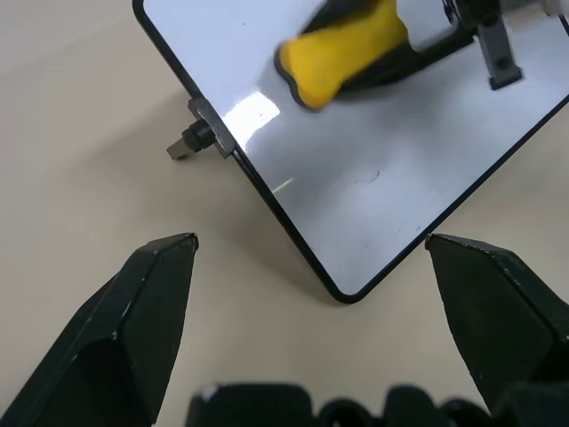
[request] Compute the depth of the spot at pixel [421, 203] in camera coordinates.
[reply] About 200 millimetres
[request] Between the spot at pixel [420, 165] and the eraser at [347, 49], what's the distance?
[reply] About 78 millimetres
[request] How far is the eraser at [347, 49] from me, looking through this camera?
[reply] About 170 millimetres
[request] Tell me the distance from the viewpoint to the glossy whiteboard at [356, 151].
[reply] About 190 millimetres
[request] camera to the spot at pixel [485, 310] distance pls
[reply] About 76 millimetres
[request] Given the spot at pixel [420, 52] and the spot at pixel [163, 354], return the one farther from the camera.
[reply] The spot at pixel [420, 52]
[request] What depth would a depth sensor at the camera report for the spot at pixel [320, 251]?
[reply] About 178 millimetres
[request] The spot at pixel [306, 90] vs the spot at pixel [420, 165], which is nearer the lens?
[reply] The spot at pixel [306, 90]
